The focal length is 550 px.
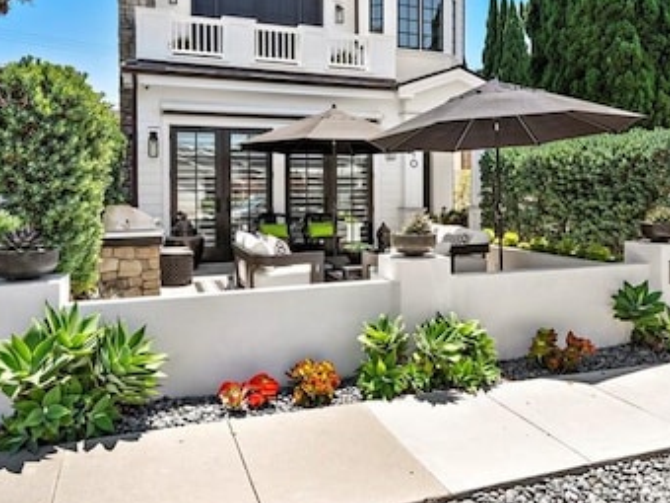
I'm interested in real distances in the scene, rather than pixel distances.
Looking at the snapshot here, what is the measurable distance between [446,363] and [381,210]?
815 cm

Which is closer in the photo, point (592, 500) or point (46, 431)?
point (592, 500)

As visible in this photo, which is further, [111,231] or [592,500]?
[111,231]

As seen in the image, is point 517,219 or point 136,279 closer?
point 136,279

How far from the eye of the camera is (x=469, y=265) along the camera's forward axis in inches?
347

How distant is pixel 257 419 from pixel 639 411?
11.1 ft

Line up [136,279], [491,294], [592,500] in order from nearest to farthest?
[592,500] < [491,294] < [136,279]

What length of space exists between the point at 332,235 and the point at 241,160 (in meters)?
3.43

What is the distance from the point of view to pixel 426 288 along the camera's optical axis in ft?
19.7

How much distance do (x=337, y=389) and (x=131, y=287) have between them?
3.74 m

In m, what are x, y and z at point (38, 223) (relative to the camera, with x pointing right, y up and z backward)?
(-2.93, 0.30, -5.67)

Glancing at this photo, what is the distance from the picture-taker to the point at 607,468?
4.05 meters

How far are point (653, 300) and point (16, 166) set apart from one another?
7160mm

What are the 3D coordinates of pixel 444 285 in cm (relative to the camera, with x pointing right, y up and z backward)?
(122, -35, -607)

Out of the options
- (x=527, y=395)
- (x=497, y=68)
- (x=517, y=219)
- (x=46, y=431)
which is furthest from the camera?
(x=497, y=68)

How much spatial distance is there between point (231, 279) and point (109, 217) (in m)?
2.27

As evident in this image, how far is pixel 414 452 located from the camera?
429 cm

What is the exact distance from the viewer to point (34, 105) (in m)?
5.52

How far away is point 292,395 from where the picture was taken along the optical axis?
18.0ft

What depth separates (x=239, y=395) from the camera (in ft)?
17.0

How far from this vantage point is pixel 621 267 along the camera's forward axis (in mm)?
6645

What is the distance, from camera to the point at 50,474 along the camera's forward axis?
4.11 metres

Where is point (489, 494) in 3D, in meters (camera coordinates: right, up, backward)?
(1.03, -1.58, -3.77)
